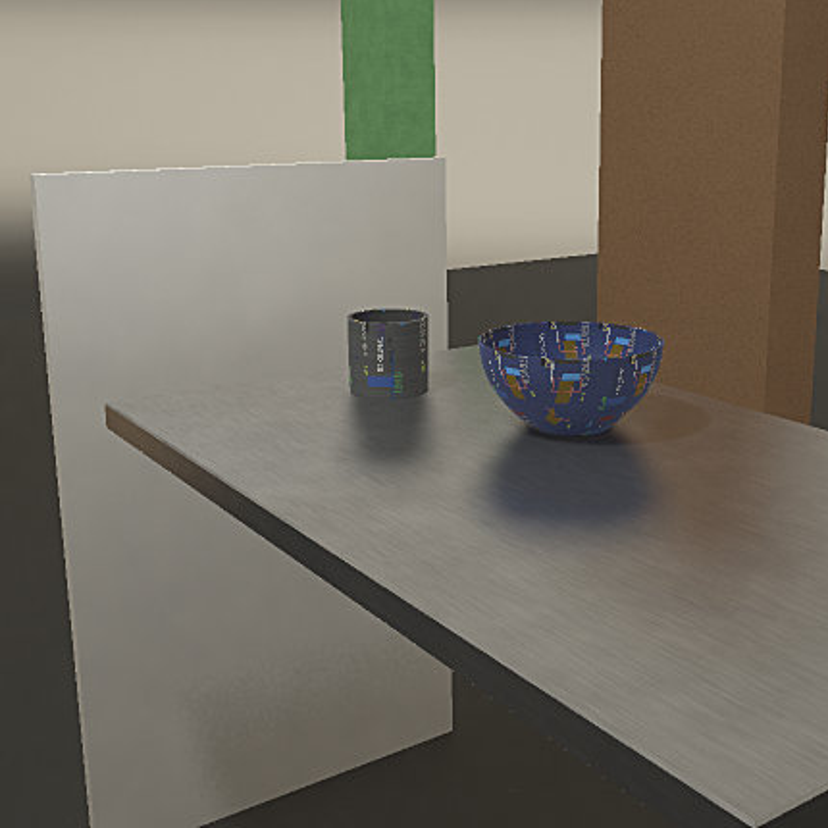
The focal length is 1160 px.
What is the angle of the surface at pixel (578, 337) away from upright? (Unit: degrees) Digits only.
10
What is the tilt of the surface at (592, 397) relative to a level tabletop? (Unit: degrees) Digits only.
64
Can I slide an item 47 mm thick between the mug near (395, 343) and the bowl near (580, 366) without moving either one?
Yes.
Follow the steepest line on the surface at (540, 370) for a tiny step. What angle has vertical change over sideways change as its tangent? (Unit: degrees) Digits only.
83
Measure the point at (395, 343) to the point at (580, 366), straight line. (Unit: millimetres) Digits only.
257
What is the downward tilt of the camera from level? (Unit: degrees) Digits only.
16
